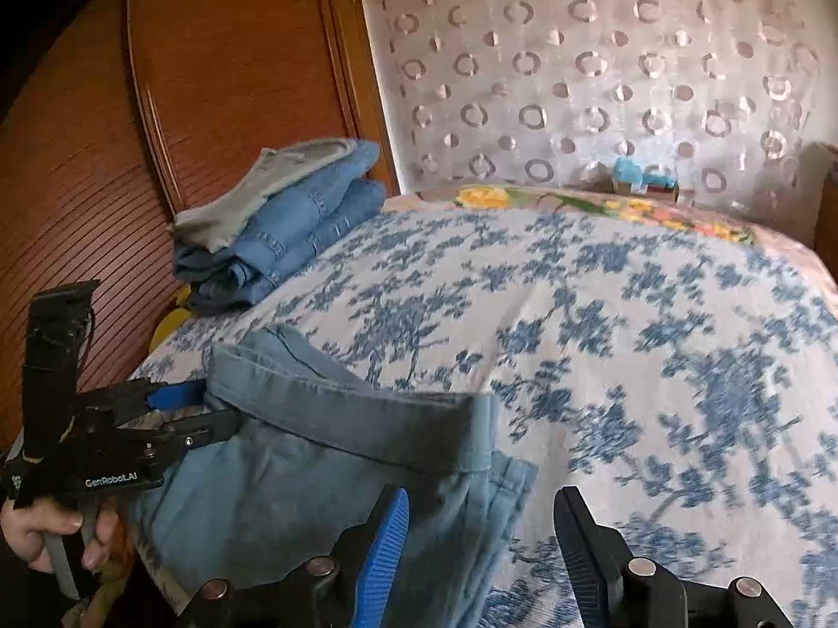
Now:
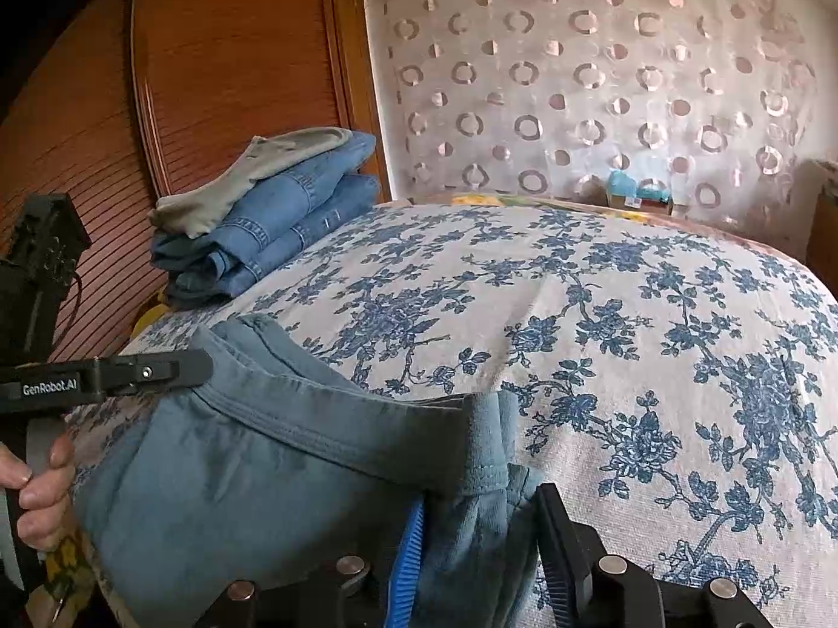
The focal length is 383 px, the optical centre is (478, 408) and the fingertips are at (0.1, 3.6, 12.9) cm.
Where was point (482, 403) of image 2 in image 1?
[473, 401]
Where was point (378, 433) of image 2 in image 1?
[385, 428]
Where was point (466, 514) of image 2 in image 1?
[456, 488]
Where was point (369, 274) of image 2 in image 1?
[378, 281]
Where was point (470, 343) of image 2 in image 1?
[466, 346]
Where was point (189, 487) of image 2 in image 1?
[229, 476]
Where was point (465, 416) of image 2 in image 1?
[458, 412]
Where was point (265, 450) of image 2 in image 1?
[293, 445]
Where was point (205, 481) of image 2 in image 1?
[242, 471]
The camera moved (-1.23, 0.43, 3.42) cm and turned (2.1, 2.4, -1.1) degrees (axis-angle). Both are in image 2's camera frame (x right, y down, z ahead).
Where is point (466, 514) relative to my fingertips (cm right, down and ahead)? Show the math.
In image 1: (456, 488)
Lens distortion: small
With the camera's turn undone = (456, 488) rotated by (-2.1, -2.4, 1.1) degrees = (438, 502)
Shift in x = 438 - 466 = -28 px
Pixels from centre = 438 - 478 = -40 px
Depth = (focal length * move right - pixels from centre * move ahead) / shift = (383 * (-1.23) - (-40) * 3.42) / (-28) = (-471.09 - (-136.8)) / (-28) = -334.29 / (-28) = 11.9 cm
Right of the camera = (x - centre x) * depth / focal length = (466 - 478) * 11.9 / 383 = -0.4 cm
Down from the camera = (y - centre y) * depth / focal length = (514 - 408) * 11.9 / 383 = 3.3 cm
From the fingertips = (right, down, depth) - fingertips = (-0.4, 3.3, 11.9) - (0.1, 3.6, 12.9) = (-0.5, -0.3, -1.0) cm
If I closed now, would that point be between the fingertips? yes
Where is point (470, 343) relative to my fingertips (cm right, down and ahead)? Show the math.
In image 1: (466, 346)
Lens distortion: small
With the camera's turn undone = (466, 346) rotated by (-2.1, -2.4, 1.1) degrees = (451, 360)
Shift in x = 451 - 470 = -19 px
Pixels from centre = 451 - 478 = -27 px
Depth = (focal length * move right - pixels from centre * move ahead) / shift = (383 * (-1.23) - (-27) * 3.42) / (-19) = (-471.09 - (-92.34)) / (-19) = -378.75 / (-19) = 19.9 cm
Right of the camera = (x - centre x) * depth / focal length = (470 - 478) * 19.9 / 383 = -0.4 cm
Down from the camera = (y - centre y) * depth / focal length = (343 - 408) * 19.9 / 383 = -3.4 cm
From the fingertips = (right, down, depth) - fingertips = (-0.4, -3.4, 19.9) - (0.1, 3.6, 12.9) = (-0.5, -7.0, 7.0) cm
If I closed now, would that point be between the fingertips? no
